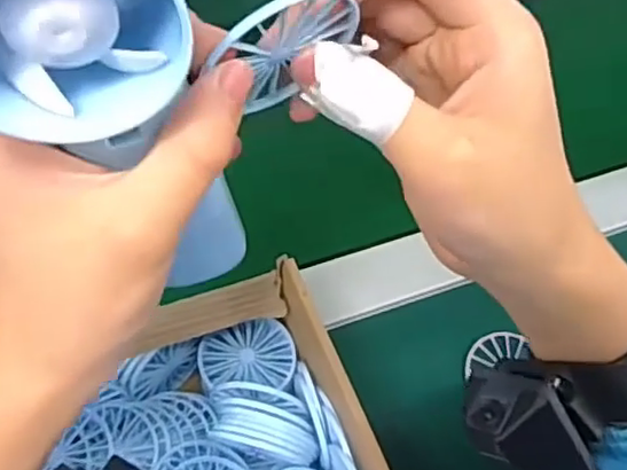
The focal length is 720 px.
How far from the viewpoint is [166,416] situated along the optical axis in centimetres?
35.6

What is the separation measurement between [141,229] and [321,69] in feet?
0.227

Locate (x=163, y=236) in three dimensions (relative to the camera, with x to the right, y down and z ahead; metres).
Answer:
(-0.040, 0.000, 0.187)

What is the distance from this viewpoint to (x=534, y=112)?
0.721 feet

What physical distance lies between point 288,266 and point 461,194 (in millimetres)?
155

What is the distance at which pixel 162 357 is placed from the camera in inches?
14.33

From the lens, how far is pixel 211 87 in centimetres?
18.5

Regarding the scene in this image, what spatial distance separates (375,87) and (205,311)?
0.620ft

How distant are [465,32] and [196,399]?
0.782 ft

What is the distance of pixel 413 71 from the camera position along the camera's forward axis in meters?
0.235

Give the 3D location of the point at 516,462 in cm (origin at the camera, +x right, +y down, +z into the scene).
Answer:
(10.9, 12.3, 39.0)

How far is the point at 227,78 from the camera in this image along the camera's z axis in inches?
7.34

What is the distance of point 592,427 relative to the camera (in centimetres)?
27.4

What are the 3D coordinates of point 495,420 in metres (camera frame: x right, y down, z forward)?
(0.065, 0.066, 0.259)

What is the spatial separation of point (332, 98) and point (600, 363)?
0.462 feet

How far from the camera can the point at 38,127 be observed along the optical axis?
0.163 metres

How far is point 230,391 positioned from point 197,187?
0.188 metres

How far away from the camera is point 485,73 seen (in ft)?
0.691
